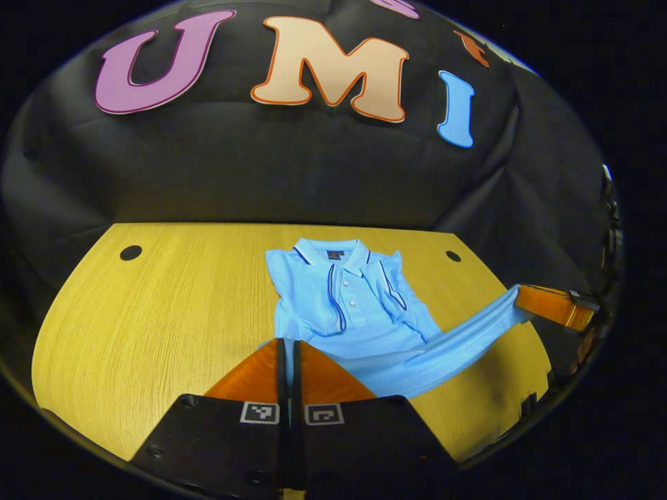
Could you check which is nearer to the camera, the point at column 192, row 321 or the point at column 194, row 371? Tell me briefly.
It looks like the point at column 194, row 371 is nearer.

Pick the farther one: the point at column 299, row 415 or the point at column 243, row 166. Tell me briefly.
That would be the point at column 243, row 166.

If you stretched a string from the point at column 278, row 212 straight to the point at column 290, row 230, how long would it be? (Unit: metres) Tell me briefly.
Close to 0.058 metres.

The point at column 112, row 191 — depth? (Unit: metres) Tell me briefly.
The point at column 112, row 191 sits about 0.298 metres away.

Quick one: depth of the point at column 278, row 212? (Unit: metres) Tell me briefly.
Depth: 0.499 metres.

